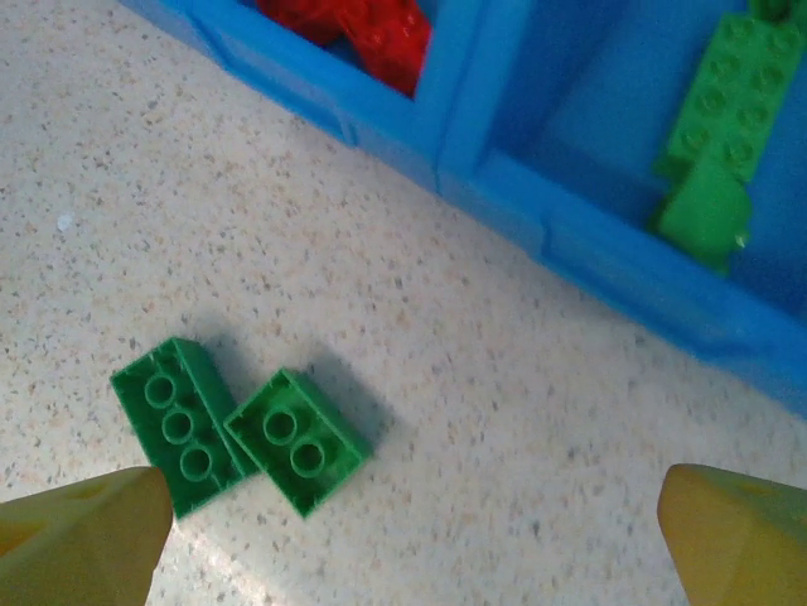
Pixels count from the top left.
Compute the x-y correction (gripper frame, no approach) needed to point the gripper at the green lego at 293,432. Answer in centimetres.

left: 4, down: 5

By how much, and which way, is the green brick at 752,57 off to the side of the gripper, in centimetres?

right: 13

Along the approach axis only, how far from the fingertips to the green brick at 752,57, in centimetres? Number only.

14

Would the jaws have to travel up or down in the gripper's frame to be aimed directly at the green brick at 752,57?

up

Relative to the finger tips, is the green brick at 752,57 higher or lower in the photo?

higher

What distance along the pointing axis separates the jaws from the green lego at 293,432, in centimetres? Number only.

8

